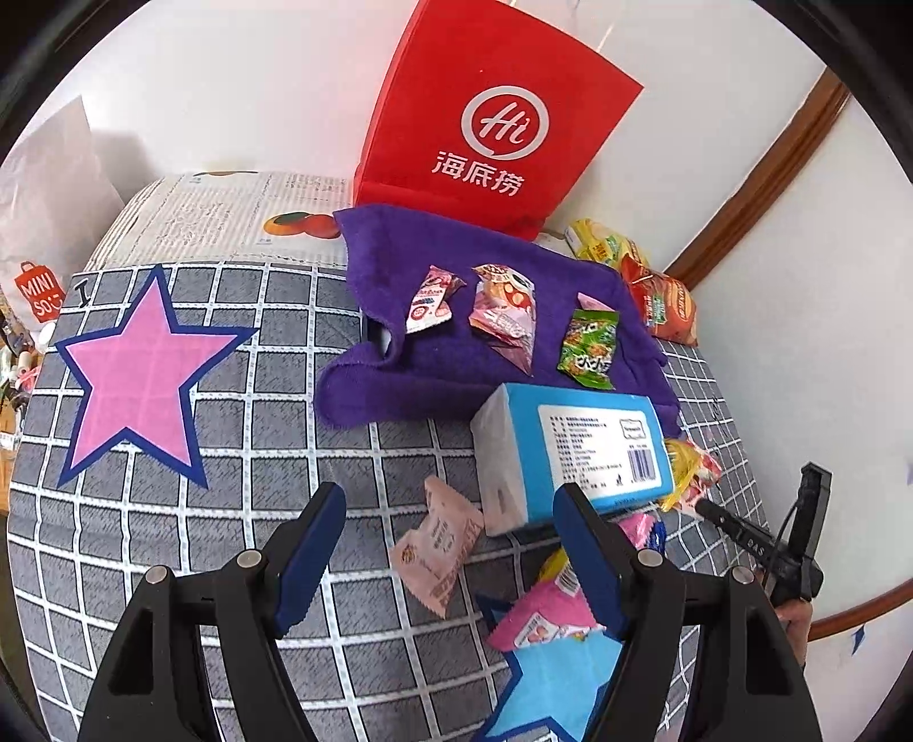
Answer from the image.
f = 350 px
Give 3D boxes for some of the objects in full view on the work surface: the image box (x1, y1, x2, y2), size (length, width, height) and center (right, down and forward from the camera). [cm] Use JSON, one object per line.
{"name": "pale pink snack packet", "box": [390, 476, 484, 618], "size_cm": [7.1, 4.7, 2.9], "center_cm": [-1.2, 10.1, 18.4]}

